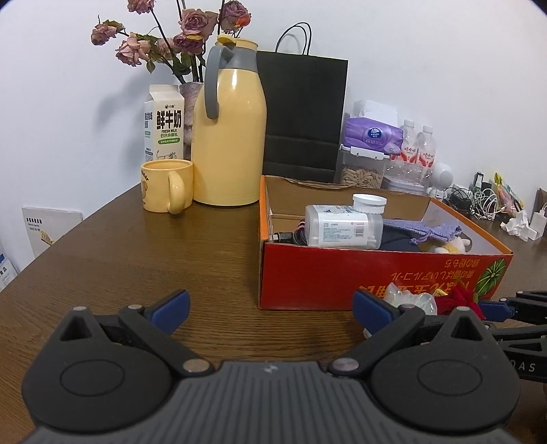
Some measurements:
Prompt: Along the viewing direction, how far away is the white plastic bottle at pixel x=342, y=225?
Response: 26.4 cm

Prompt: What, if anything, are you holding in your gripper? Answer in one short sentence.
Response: You don't appear to be holding anything.

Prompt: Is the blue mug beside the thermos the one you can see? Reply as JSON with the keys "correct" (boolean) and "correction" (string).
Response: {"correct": false, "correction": "The mug beside the thermos is yellow, not blue."}

Prompt: Identify whichever of the milk carton at pixel x=164, y=126 and the red artificial flower at pixel x=457, y=300 lies farther from the camera.
Response: The milk carton

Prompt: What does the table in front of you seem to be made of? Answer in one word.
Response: Wood

Prompt: Is the black paper bag at pixel x=304, y=112 more in the foreground than the surface at x=65, y=337?
Response: Nope

Prompt: What's the distance from my viewpoint to the yellow thermos at pixel x=228, y=136?
Response: 40.2 cm

